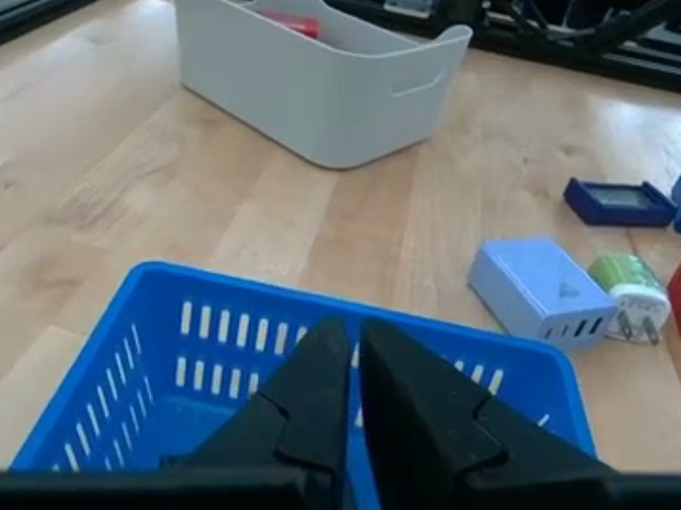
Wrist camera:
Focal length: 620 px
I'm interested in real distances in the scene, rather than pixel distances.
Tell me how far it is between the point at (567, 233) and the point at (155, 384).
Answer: Approx. 0.288 m
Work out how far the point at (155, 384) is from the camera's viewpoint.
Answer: Approx. 0.237 m
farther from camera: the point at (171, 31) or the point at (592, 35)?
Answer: The point at (592, 35)
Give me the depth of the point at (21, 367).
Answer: Approx. 0.246 m
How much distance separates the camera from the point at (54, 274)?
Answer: Approx. 0.291 m
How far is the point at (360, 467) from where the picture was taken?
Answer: Approx. 0.241 m
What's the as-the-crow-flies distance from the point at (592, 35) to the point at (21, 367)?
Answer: Approx. 0.680 m
